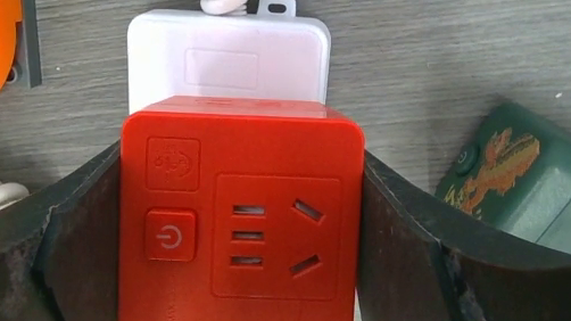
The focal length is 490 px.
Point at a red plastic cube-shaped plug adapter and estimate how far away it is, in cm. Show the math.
Pixel: (241, 169)
Edge pixels: (120, 218), (358, 228)
Apparent size = √((358 − 120)² + (228 − 218)²) = 238 px
Real size ≈ 5.8 cm
Distance from the camera = focal length × real size / apparent size = 490 × 5.8 / 238 = 11.9 cm
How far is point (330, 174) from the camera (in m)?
0.119
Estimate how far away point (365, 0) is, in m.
0.203
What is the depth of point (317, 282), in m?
0.121
